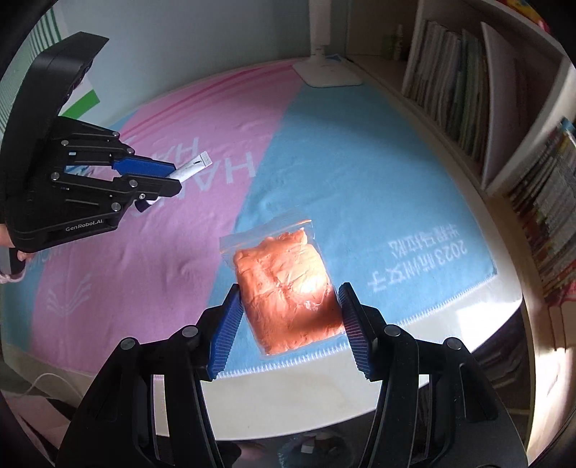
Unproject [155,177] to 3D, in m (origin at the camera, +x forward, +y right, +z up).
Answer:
(0.144, -0.105, 0.045)

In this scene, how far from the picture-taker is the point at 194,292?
0.640ft

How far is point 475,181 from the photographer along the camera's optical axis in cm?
23.7

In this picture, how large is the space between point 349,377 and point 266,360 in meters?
0.073

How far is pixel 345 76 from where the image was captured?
356 millimetres

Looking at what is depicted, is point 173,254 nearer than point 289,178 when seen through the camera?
Yes

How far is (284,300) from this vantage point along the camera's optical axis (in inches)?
3.99

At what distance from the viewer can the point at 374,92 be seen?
1.114ft

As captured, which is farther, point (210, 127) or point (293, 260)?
point (210, 127)

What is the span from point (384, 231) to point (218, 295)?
0.175 metres

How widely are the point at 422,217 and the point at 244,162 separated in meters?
0.223

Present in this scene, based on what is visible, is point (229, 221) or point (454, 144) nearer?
point (229, 221)

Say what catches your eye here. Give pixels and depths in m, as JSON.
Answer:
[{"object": "tube", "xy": [194, 167], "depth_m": 0.169}]

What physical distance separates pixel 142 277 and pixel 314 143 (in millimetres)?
269

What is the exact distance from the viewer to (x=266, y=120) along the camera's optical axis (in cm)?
30.2

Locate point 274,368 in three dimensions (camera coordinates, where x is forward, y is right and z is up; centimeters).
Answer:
(16.3, -1.4, -11.4)

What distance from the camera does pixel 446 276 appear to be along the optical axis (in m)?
0.185

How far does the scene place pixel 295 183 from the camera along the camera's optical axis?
0.244m
